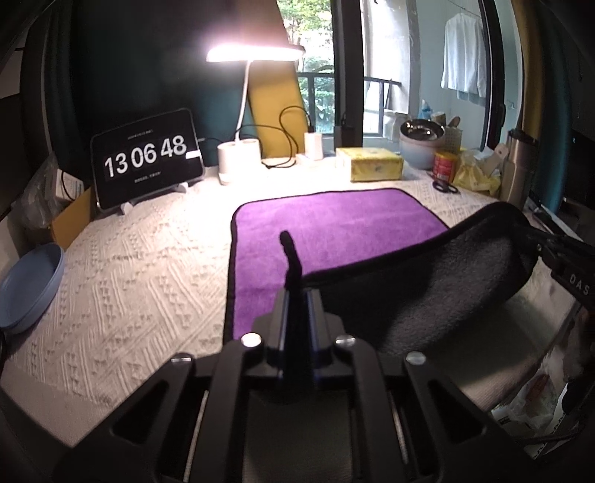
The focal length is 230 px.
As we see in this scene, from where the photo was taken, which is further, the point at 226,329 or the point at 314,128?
the point at 314,128

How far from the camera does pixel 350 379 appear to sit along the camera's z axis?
0.065 m

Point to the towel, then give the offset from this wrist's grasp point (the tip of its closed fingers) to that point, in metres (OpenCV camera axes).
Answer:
(334, 223), offset (0.051, -0.057, 0.166)

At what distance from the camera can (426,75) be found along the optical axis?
1602 millimetres

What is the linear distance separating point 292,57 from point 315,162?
233mm

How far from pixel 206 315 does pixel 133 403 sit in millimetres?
148

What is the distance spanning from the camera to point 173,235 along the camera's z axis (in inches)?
11.52

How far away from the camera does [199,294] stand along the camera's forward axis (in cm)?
20.7

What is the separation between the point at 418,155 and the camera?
1.513ft

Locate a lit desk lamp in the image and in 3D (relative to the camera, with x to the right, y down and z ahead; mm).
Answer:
(238, 163), at (-120, -162, 451)

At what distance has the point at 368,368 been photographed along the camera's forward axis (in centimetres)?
6.3

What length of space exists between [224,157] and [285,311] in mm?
426

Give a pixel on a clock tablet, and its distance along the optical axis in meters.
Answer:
(147, 156), 0.384 meters

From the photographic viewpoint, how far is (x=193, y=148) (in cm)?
43.4

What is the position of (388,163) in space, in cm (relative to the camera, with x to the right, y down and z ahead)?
(18.2, -15.2, 40.8)

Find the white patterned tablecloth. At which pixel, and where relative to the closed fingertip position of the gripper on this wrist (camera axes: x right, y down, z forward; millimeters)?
(148, 267), offset (-180, -1, 106)

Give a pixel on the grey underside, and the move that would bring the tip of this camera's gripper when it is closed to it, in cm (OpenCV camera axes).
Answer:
(416, 289), offset (9.3, 0.4, 2.4)

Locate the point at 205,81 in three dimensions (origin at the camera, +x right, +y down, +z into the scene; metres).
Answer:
(-0.198, -0.347, 0.383)

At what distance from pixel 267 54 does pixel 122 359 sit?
0.436m

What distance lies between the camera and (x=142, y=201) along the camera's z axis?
396 mm

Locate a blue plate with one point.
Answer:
(29, 286)

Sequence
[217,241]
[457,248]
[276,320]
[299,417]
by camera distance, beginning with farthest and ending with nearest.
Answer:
[217,241] > [457,248] > [299,417] > [276,320]
